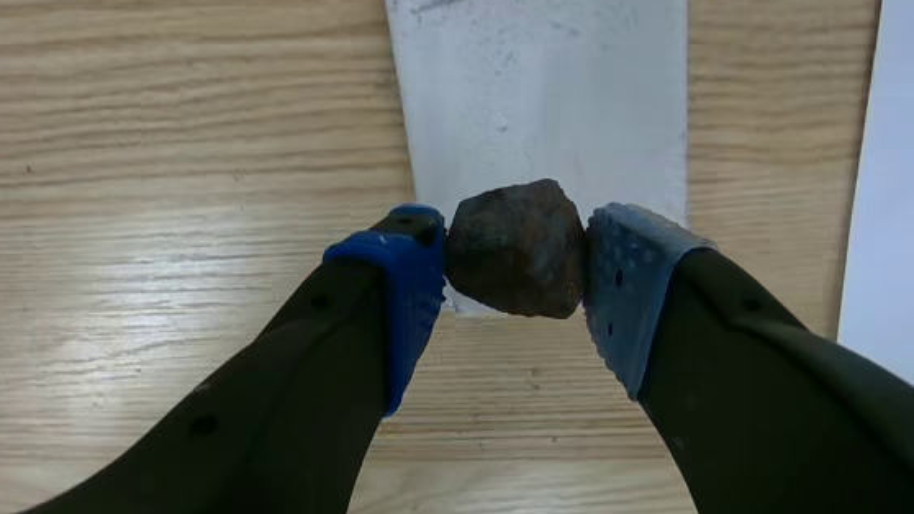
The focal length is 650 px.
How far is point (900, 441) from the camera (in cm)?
6.8
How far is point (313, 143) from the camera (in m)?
0.161
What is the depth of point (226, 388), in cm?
8.2
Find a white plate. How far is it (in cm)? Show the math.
Pixel: (538, 46)
Edges: (390, 30), (687, 30)
Size in the image = 687 - 390 = 297 px
True size: about 6.1 cm
Distance = focal length * true size / size in the image = 650 * 6.1 / 297 = 13.4 cm
